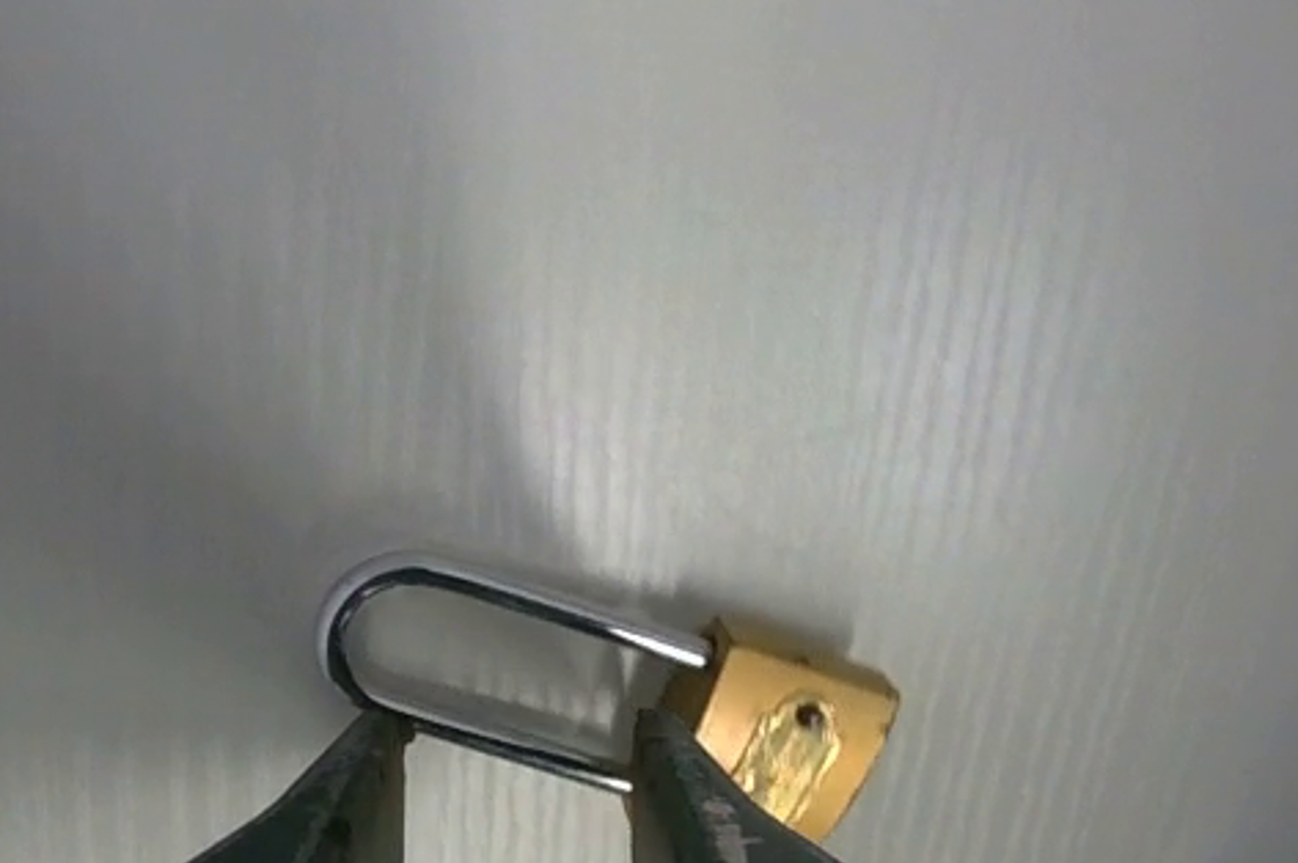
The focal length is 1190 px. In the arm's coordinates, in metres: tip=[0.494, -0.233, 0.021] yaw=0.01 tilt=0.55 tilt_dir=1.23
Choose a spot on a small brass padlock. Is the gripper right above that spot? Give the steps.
Small brass padlock: pixel (790, 710)
Spot straight below the gripper: (508, 716)
Offset right in the picture ≈ 0.036 m
Offset up in the picture ≈ 0.001 m
Picture right, in the arm's axes = (cos(yaw), sin(yaw)) = (cos(0.01), sin(0.01)) = (1.000, 0.010)
Picture up, in the arm's axes = (-sin(yaw), cos(yaw)) = (-0.010, 1.000)
Move = offset right × picture right + offset up × picture up = 0.036 × (1.000, 0.010) + 0.001 × (-0.010, 1.000) = (0.036, 0.001) m
Target = tip + move = (0.494, -0.233) + (0.036, 0.001) = (0.530, -0.232) m
Length of the move = √(0.036² + 0.001²) = 0.036 m
Lined up (within 0.02 m)? 0.036 ≥ 0.02, so no
